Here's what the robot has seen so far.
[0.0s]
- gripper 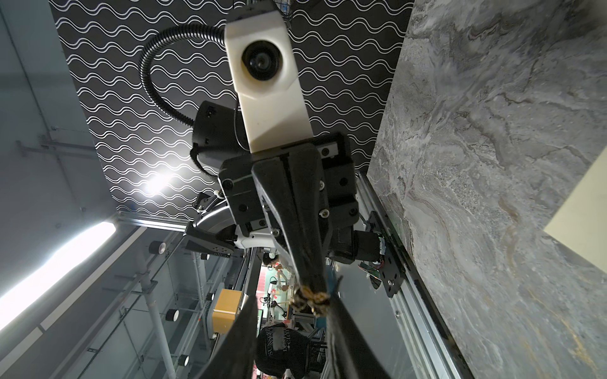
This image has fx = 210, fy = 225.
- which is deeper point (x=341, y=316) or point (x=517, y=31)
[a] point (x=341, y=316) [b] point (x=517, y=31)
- b
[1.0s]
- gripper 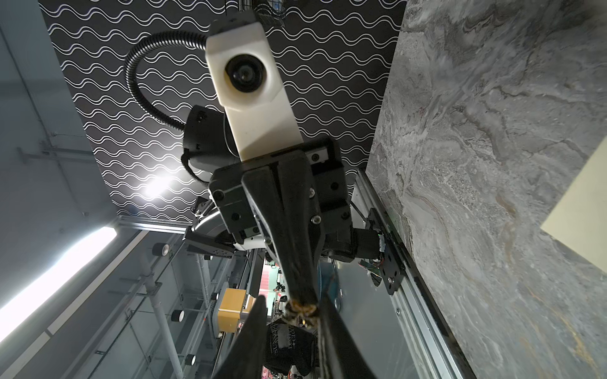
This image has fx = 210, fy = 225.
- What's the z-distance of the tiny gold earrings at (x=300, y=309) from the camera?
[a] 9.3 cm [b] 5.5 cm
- a
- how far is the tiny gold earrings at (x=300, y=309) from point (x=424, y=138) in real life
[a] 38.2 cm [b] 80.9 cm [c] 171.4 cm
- a
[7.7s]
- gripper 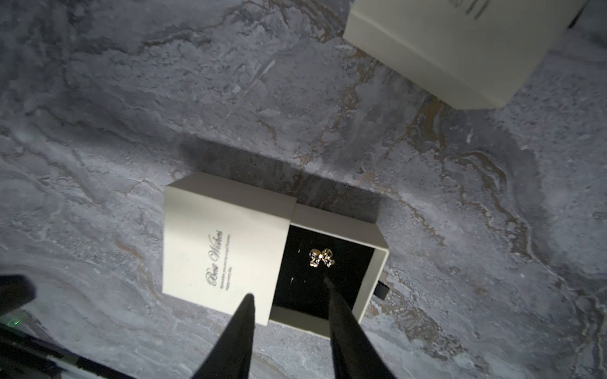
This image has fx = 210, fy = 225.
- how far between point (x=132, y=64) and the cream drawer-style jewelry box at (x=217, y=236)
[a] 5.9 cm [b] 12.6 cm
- b
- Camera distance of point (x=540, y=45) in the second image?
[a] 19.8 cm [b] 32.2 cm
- a
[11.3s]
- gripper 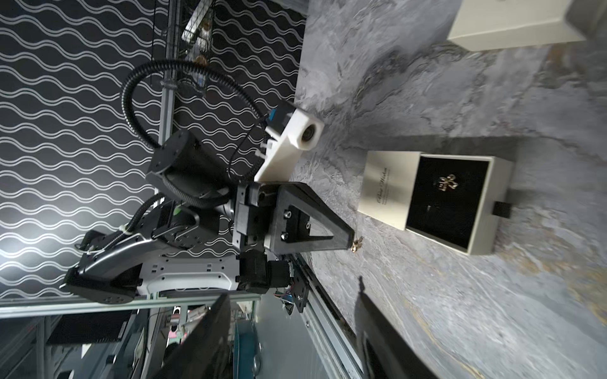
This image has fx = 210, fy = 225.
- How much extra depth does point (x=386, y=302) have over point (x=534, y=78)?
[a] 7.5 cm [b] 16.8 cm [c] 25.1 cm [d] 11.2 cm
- d
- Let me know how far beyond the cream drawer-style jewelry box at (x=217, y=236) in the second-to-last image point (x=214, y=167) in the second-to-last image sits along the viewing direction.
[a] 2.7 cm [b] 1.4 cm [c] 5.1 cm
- a
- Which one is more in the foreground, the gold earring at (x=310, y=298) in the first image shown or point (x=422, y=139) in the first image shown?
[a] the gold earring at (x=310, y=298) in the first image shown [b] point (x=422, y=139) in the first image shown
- a
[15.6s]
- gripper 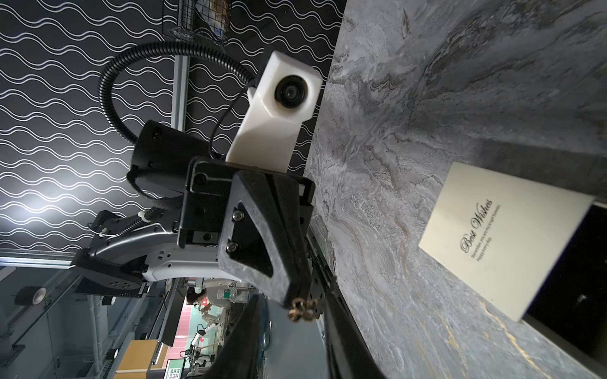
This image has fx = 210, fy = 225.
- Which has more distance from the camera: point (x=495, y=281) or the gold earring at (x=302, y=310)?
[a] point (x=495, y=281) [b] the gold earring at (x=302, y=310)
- a
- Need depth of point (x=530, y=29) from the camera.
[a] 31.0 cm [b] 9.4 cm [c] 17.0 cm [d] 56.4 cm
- c
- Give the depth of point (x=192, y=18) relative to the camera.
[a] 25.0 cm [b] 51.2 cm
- b
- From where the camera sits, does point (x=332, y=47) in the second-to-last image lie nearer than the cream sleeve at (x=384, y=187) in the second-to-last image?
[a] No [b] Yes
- a
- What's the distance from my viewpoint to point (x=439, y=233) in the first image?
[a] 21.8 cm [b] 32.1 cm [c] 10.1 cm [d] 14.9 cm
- b
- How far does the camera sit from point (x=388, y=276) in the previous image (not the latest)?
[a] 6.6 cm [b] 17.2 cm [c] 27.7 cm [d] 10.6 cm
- c
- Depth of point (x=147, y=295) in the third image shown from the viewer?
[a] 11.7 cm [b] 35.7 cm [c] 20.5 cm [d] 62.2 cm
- c
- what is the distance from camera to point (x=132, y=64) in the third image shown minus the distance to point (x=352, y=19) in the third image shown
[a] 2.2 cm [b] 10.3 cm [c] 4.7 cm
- c
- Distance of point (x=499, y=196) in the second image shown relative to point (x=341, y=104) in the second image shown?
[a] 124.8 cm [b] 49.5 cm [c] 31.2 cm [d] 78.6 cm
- b
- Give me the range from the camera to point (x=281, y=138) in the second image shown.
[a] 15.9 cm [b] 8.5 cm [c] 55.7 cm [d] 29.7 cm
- a
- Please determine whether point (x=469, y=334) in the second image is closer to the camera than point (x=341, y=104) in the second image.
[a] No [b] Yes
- b
